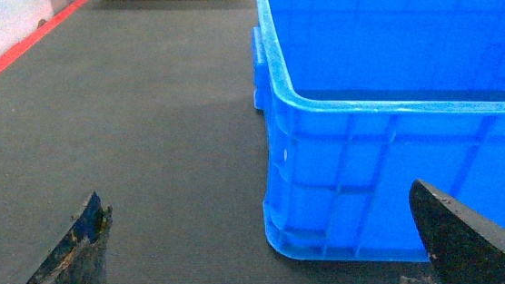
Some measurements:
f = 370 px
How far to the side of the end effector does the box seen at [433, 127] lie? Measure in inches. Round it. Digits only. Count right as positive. 5
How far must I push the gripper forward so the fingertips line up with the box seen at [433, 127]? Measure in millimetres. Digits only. 134
